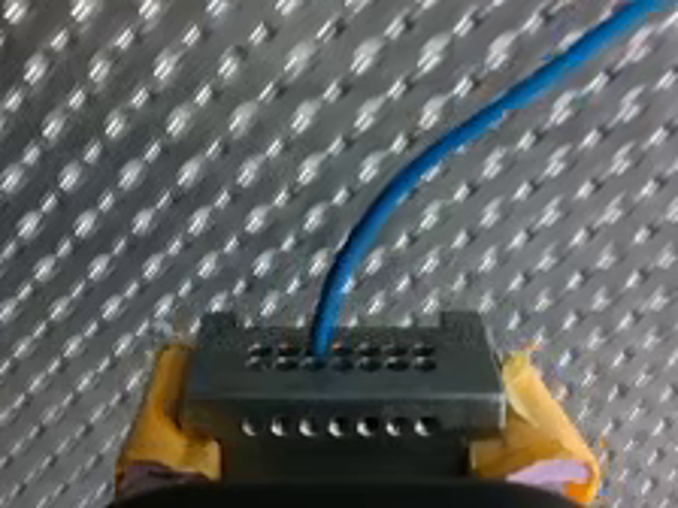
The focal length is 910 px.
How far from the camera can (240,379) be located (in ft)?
0.384

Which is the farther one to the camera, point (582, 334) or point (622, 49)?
point (582, 334)

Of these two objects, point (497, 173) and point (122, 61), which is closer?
point (122, 61)

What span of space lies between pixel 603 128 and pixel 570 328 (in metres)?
0.086

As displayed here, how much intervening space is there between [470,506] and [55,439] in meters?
0.342

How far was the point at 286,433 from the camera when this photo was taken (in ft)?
0.381

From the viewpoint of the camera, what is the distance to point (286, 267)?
1.070ft

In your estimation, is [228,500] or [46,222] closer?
[228,500]

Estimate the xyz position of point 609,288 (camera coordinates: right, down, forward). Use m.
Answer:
(0.097, 0.012, 0.327)

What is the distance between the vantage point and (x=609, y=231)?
0.311 m

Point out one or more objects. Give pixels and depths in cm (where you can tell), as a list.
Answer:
- blue cable (467, 122)
- small grey connector block (340, 382): 11.6 cm

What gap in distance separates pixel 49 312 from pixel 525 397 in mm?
259

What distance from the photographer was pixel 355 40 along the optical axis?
0.270 meters

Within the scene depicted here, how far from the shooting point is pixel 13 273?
331mm

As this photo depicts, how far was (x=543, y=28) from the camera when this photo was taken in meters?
0.266

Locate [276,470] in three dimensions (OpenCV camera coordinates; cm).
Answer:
(-0.8, 2.8, 11.9)

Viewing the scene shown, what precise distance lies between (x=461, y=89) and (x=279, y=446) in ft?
0.609

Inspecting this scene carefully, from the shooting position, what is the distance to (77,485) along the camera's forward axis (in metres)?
0.411
